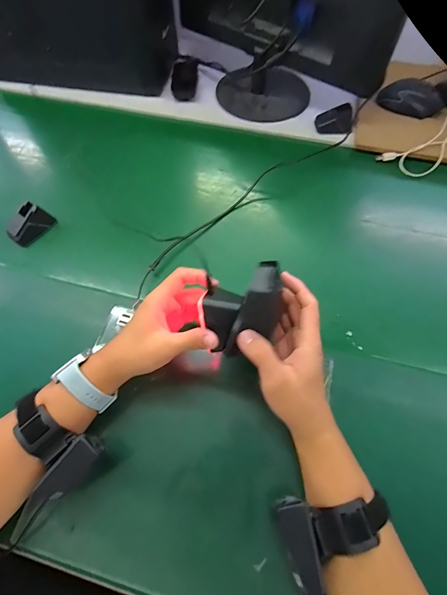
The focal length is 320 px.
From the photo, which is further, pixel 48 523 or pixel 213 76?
pixel 213 76

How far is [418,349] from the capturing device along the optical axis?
535 millimetres

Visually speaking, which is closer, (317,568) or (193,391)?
(317,568)

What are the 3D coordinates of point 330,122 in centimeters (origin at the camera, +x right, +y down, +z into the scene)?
(19.9, -32.5, 58.4)

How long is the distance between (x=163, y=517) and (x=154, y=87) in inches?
32.37

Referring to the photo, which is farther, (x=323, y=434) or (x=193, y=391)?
(x=193, y=391)

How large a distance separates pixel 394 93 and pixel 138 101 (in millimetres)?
498

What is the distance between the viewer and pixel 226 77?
2.226 feet

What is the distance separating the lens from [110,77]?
723 millimetres

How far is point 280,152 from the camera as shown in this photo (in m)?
0.599

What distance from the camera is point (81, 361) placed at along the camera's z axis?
0.348 meters

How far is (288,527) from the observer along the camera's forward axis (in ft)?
0.938

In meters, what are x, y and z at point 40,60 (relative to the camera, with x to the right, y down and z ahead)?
(-0.414, -0.536, 0.717)

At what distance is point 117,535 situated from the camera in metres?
0.355

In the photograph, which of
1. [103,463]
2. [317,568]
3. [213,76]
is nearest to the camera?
[317,568]

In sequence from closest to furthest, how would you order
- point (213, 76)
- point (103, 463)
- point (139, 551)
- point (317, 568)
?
point (317, 568), point (139, 551), point (103, 463), point (213, 76)

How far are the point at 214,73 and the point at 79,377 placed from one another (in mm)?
669

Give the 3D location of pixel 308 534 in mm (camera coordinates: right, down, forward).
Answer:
(74, 205, 280)

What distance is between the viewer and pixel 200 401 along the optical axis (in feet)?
1.383

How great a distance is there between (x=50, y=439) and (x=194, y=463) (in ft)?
0.542

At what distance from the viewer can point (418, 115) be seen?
1.946ft

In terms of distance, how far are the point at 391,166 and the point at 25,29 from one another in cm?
80.2

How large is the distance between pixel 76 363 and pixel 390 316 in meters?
0.487
